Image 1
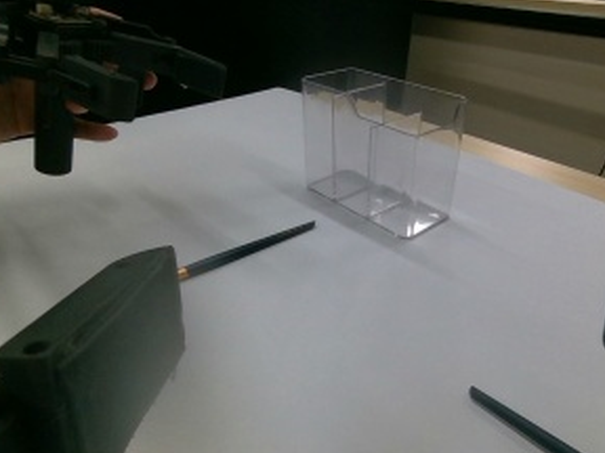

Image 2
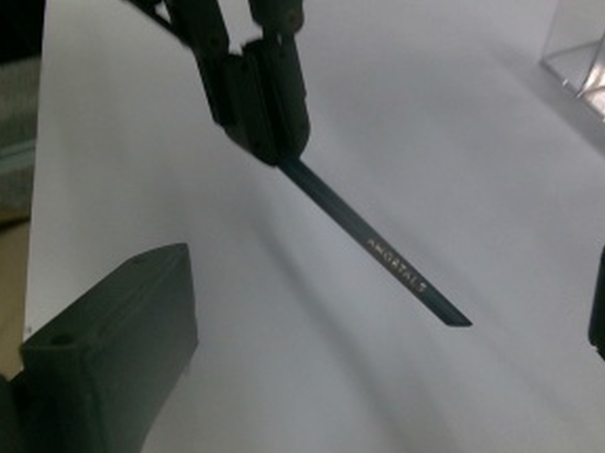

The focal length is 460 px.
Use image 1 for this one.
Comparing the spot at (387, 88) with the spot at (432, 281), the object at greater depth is the spot at (387, 88).
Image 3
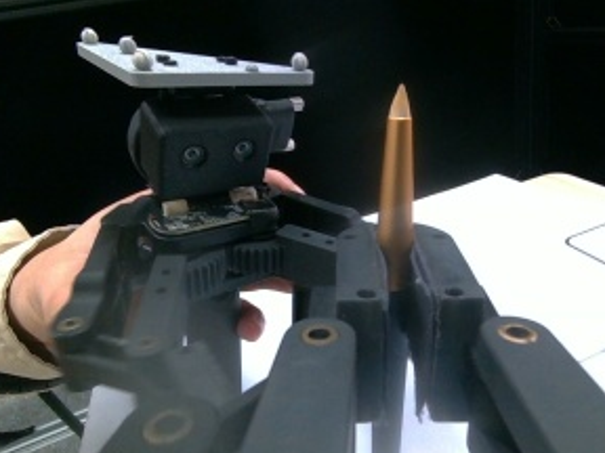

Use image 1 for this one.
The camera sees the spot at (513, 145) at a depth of one hundred fifty-six centimetres.
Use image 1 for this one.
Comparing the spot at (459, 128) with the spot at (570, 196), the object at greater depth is the spot at (570, 196).
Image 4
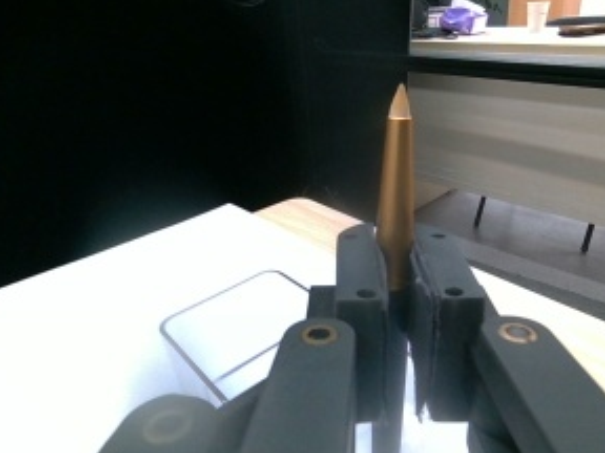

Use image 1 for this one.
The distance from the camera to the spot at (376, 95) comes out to thirty-seven centimetres.
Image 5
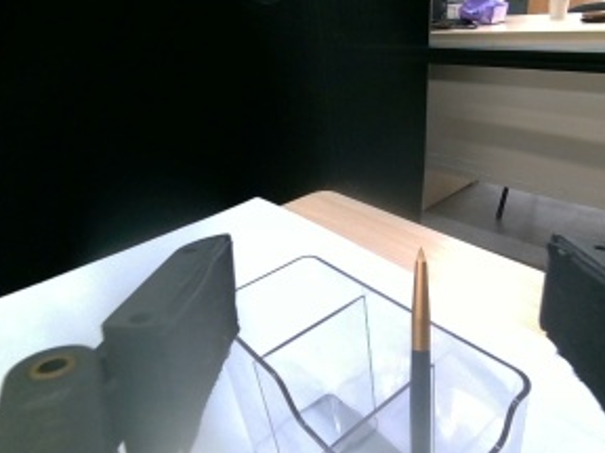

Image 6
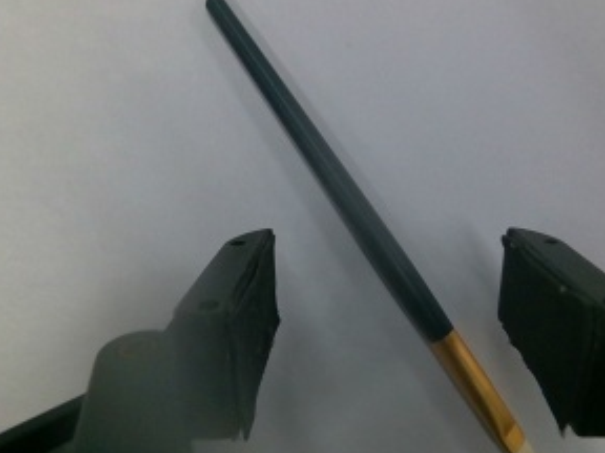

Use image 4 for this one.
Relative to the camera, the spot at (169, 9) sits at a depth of one hundred twenty-seven centimetres.
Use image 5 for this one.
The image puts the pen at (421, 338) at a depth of seventeen centimetres.
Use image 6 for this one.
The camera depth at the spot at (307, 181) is twelve centimetres.
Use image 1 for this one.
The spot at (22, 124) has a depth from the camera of thirty-four centimetres.
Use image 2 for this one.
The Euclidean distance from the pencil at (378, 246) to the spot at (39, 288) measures seventeen centimetres.
